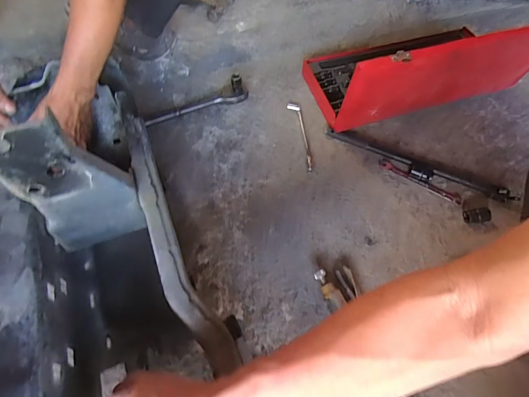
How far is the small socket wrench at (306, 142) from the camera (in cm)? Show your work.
Edge pixels: (289, 102), (312, 171)
Physical size across the view ≈ 14.7 cm
Size in pixels = √((312 − 289)² + (171 − 102)²) = 73 px
Focal length ≈ 360 px
Distance = focal length × physical size ÷ size in pixels = 360 × 14.7 ÷ 73 = 72.5 cm
